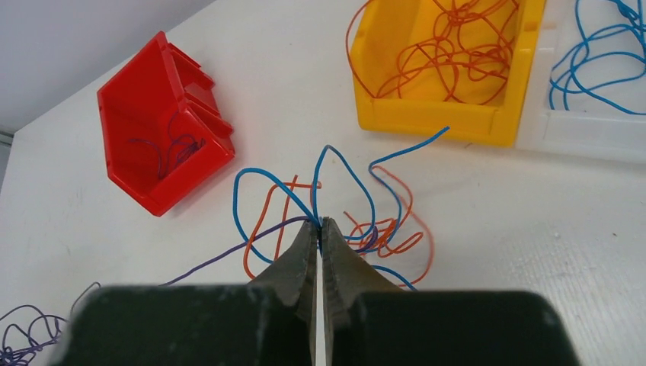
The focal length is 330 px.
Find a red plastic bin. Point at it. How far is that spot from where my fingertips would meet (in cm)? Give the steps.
Where the fingertips would meet: pixel (320, 225), depth ≈ 14.9 cm
Red plastic bin: pixel (158, 107), depth ≈ 44.9 cm
Ahead = object depth − fingertip depth = 44.9 − 14.9 = 30.0 cm
Right of the fingertips ≈ -22.6 cm
Down from the fingertips ≈ -12.6 cm
Total distance = √(ahead² + right² + down²) = √(30.0² + (-22.6)² + (-12.6)²) = 39.6 cm
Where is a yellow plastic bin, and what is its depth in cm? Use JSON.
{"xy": [411, 110], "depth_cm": 25.4}
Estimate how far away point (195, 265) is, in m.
0.361
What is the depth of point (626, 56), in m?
0.233
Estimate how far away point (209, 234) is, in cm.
36.5
